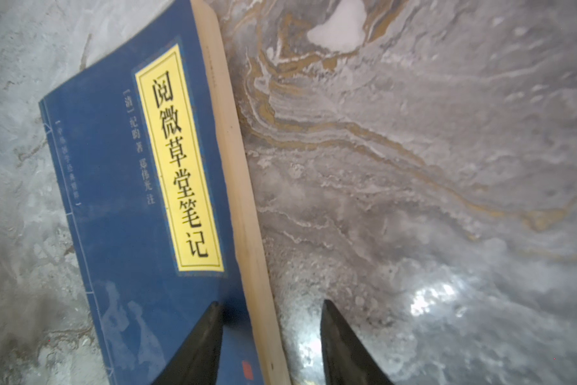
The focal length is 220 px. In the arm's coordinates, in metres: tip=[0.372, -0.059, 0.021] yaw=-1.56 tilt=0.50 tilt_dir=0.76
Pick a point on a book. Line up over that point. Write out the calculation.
Book: pixel (140, 121)
Where the gripper would land: (275, 314)
Error right in the picture ≈ -0.071 m
Error up in the picture ≈ 0.081 m
Picture right, in the arm's axes = (cos(yaw), sin(yaw)) = (cos(-1.56), sin(-1.56)) = (0.011, -1.000)
Picture up, in the arm's axes = (-sin(yaw), cos(yaw)) = (1.000, 0.011)
Move = error right · picture right + error up · picture up = -0.071 · (0.011, -1.000) + 0.081 · (1.000, 0.011) = (0.080, 0.072) m
Goal = tip + move = (0.372, -0.059) + (0.080, 0.072) = (0.452, 0.013) m
Length of the move = √(0.080² + 0.072²) = 0.108 m
Already lined up (within 0.02 m)? 0.108 ≥ 0.02, so no
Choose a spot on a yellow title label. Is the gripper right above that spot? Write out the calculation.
Yellow title label: pixel (162, 83)
Where the gripper would land: (275, 314)
Error right in the picture ≈ -0.053 m
Error up in the picture ≈ 0.095 m
Picture right, in the arm's axes = (cos(yaw), sin(yaw)) = (cos(-1.56), sin(-1.56)) = (0.011, -1.000)
Picture up, in the arm's axes = (-sin(yaw), cos(yaw)) = (1.000, 0.011)
Move = error right · picture right + error up · picture up = -0.053 · (0.011, -1.000) + 0.095 · (1.000, 0.011) = (0.094, 0.054) m
Goal = tip + move = (0.372, -0.059) + (0.094, 0.054) = (0.466, -0.005) m
Length of the move = √(0.094² + 0.054²) = 0.108 m
Lined up (within 0.02 m)? 0.108 ≥ 0.02, so no
